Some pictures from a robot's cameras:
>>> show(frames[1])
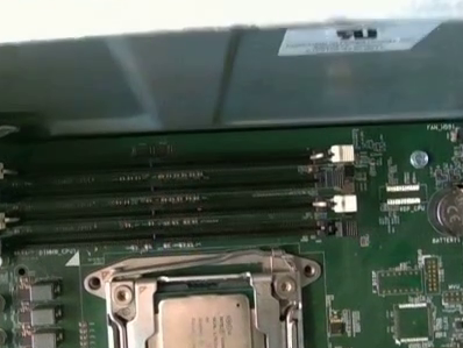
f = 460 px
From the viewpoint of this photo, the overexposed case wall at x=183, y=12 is 5.5 centimetres away.
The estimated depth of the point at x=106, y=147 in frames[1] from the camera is 20.0 centimetres.
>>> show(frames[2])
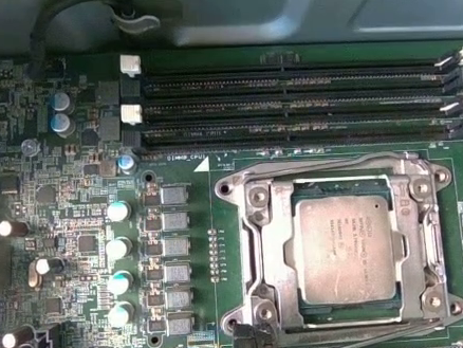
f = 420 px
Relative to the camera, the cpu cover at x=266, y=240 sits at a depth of 17.0 centimetres.
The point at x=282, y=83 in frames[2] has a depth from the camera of 18.2 centimetres.
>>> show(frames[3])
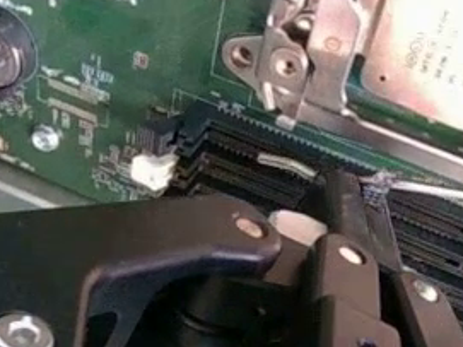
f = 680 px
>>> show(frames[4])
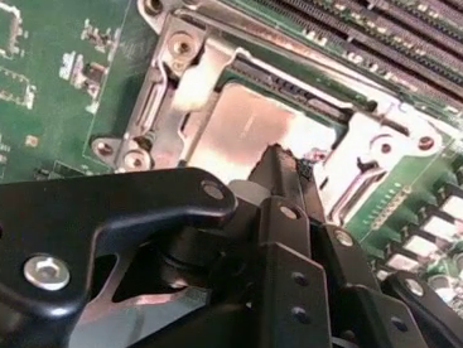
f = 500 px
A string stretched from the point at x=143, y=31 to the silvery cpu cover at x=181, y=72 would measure 1.6 centimetres.
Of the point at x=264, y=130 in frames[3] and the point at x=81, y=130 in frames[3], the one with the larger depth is the point at x=81, y=130 in frames[3].
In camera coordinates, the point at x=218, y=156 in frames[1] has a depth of 20.2 centimetres.
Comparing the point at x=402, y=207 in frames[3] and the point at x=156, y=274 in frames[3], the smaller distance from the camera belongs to the point at x=156, y=274 in frames[3].
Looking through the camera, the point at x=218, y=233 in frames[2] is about 17.5 centimetres away.
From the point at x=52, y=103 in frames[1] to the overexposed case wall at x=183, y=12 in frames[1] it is 11.8 centimetres.
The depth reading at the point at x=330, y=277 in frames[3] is 10.7 centimetres.
